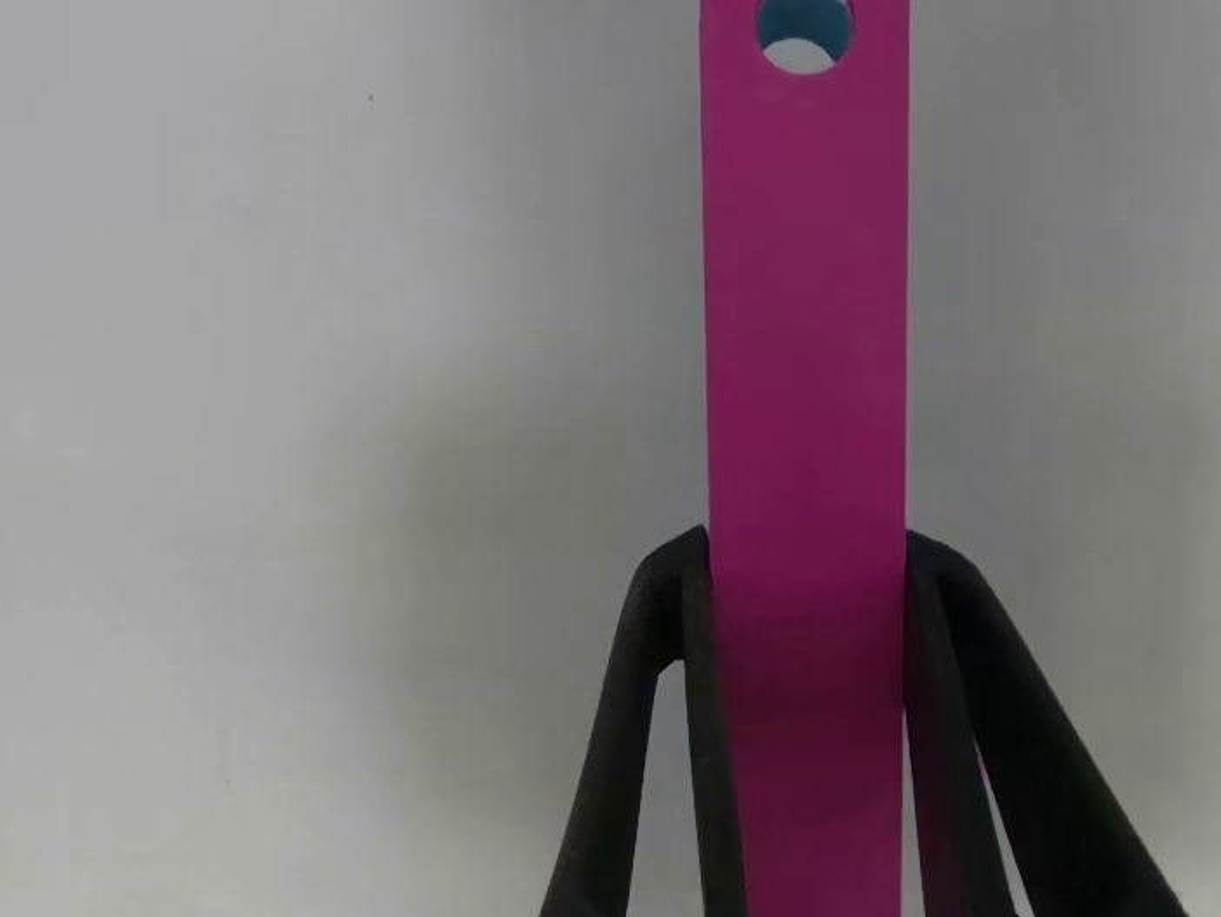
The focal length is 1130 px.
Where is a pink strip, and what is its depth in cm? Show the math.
Pixel: (802, 133)
Endpoints: (712, 559), (903, 559)
Size in pixels = 903 - 712 = 191 px
Actual size ≈ 1.9 cm
Distance = focal length · actual size / size in pixels = 1130 · 1.9 / 191 = 11.2 cm
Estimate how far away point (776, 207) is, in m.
0.11
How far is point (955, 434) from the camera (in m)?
0.14
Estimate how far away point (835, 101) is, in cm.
10.3
